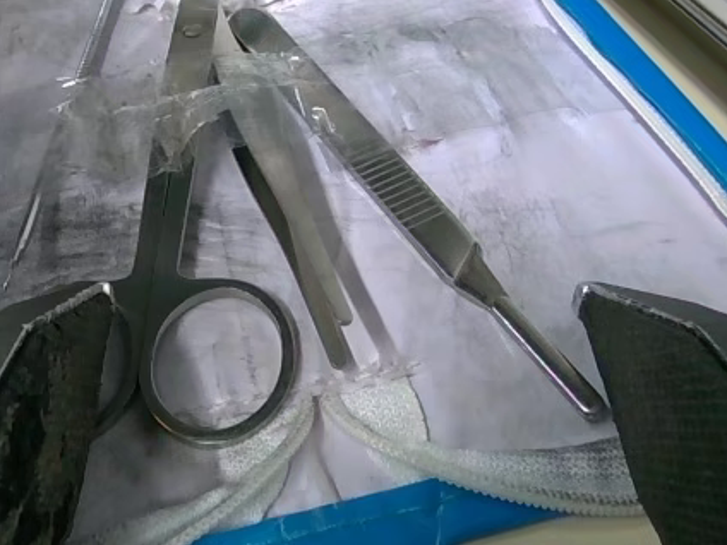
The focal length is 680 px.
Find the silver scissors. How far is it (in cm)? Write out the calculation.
Position in the image: (153, 295)
Edges: (112, 286), (272, 297)
Apparent size = sqrt((272 - 112)**2 + (297 - 286)**2) = 160 px
Actual size ~ 2.6 cm
Distance from the camera = focal length * actual size / apparent size = 680 * 2.6 / 160 = 11.1 cm
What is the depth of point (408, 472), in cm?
8.9
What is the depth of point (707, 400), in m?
0.070
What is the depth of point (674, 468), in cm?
7.7
